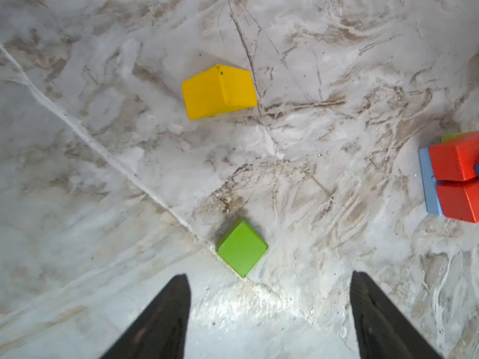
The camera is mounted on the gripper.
need width of the loose green cube
=> 3.3 cm.
Estimate how far from the lens the table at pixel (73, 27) is.
=> 19.0 cm.
i need the depth for the loose green cube
=> 19.4 cm.
